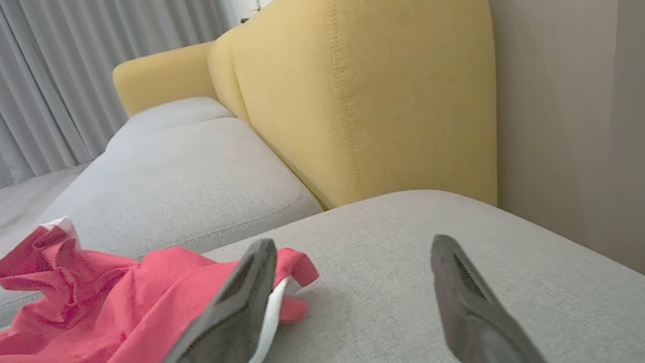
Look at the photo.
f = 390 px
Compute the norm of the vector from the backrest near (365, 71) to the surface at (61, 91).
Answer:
339.3 cm
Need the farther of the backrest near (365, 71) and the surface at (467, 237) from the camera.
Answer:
the backrest near (365, 71)
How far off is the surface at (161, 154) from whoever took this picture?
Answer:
104.5 cm
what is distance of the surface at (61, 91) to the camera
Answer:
318.4 cm
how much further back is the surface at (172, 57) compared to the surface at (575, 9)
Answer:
211.4 cm
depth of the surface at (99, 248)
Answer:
58.6 cm
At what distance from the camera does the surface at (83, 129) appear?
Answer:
329.8 cm
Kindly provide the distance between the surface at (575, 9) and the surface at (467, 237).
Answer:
38.5 cm
